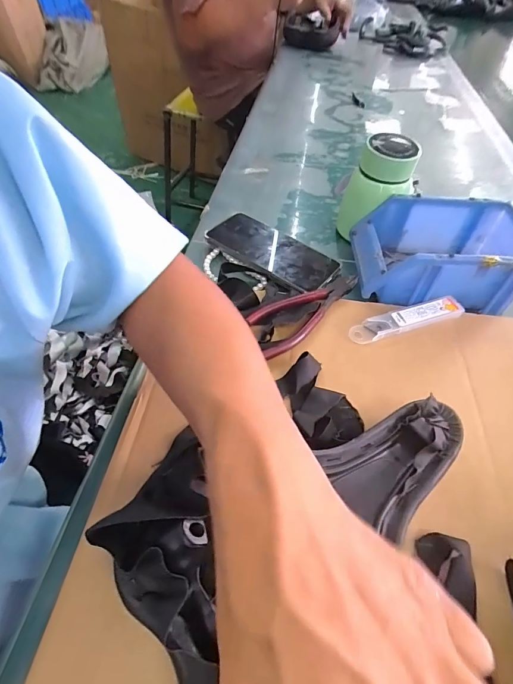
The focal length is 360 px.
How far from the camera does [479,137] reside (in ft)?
2.406

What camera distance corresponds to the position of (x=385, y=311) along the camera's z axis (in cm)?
37.3

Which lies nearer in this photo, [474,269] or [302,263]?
[474,269]

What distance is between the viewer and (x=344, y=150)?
69.6 centimetres

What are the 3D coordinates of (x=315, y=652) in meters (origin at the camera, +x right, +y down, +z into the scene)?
(0.018, 0.095, 0.110)

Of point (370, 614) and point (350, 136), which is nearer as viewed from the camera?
point (370, 614)

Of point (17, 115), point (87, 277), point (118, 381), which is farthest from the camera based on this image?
point (118, 381)

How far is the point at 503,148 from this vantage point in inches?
28.63

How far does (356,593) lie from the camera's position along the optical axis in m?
0.120

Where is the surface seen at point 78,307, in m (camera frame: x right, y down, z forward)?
(-0.115, -0.022, 0.231)

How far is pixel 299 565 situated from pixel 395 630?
0.040 metres

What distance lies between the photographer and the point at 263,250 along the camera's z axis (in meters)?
0.436

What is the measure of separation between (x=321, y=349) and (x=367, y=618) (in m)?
0.242

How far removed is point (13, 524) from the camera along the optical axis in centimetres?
34.0

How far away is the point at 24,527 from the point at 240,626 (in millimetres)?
328

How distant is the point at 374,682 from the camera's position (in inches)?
4.29

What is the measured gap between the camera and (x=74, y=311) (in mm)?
232

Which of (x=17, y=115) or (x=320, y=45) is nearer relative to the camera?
(x=17, y=115)

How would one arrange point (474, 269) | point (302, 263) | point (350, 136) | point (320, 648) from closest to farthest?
point (320, 648) → point (474, 269) → point (302, 263) → point (350, 136)

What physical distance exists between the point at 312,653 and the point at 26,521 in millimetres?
347

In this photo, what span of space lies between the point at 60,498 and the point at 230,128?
61.25 inches

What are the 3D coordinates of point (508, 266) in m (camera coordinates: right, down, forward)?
(0.250, -0.075, 0.353)
